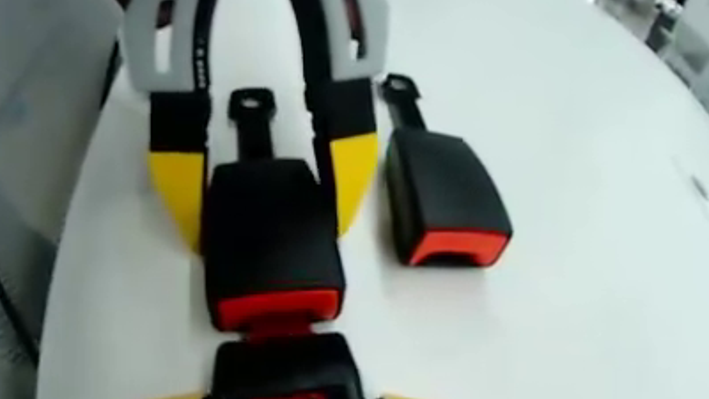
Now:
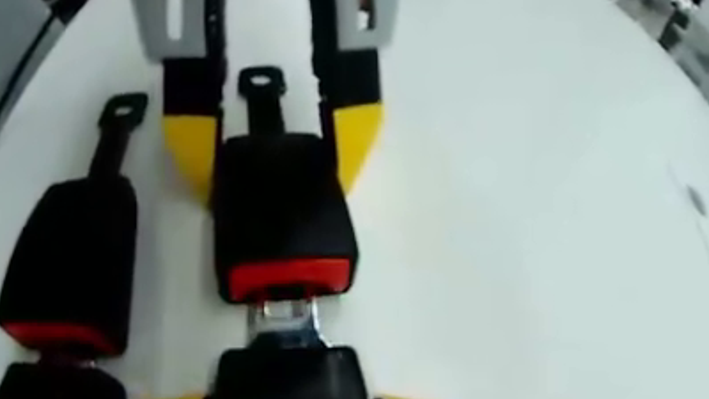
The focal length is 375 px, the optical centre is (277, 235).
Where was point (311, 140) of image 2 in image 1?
moved
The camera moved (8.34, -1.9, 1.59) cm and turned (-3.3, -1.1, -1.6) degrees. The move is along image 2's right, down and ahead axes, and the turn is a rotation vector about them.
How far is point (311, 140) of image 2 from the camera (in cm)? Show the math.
Match in image 1: it moved, so can't triangulate
Estimated depth ≈ 16.1 cm
